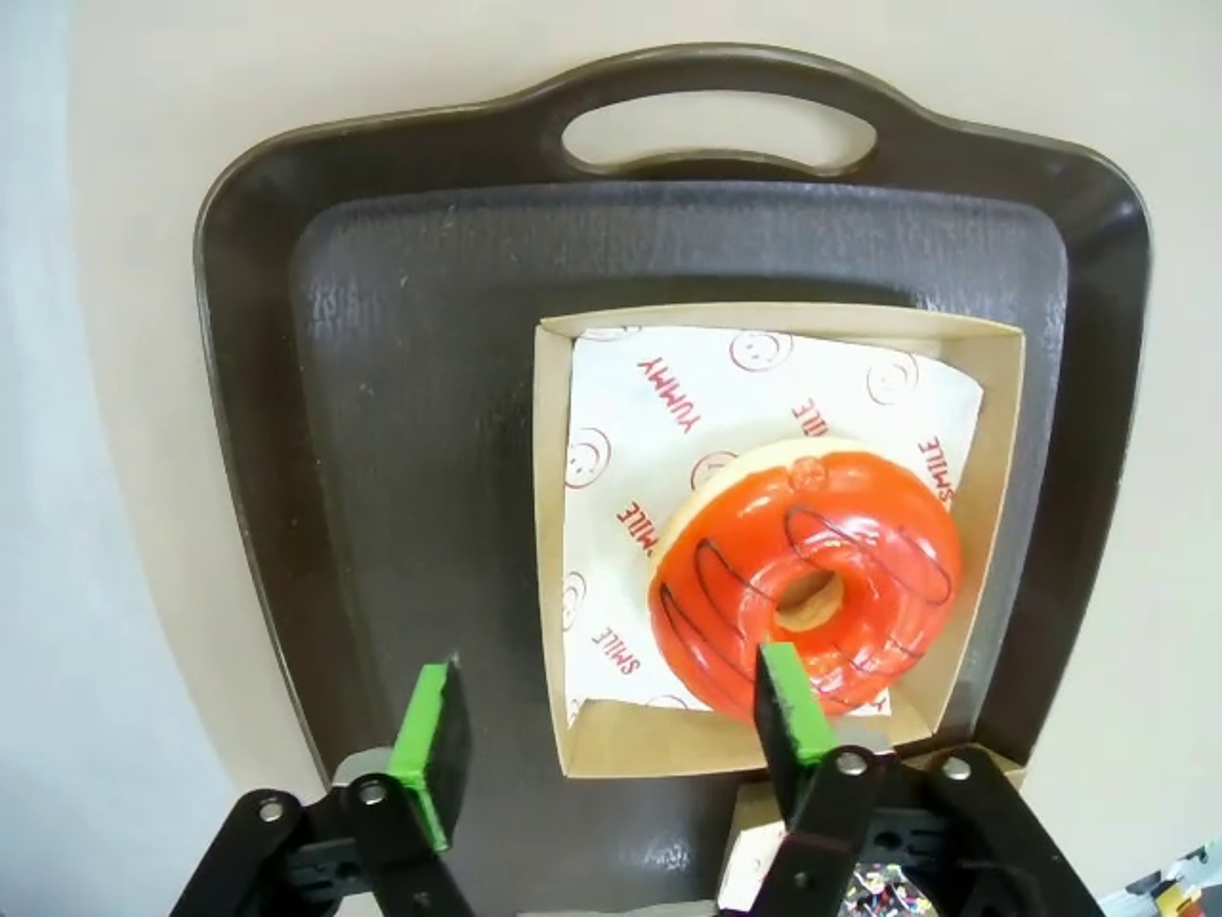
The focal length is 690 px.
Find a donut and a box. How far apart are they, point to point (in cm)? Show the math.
Donut: at (812, 545), depth ≈ 17.4 cm
Box: at (613, 740), depth ≈ 21.0 cm
Offset across the image ≈ 8.5 cm
Depth offset = 21.0 − 17.4 = 3.6 cm
Total distance = √(offset across the image² + depth offset²) = √(8.5² + 3.6²) = 9.2 cm
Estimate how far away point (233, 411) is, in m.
0.18
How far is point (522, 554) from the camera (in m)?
0.22
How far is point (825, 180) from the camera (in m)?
0.18
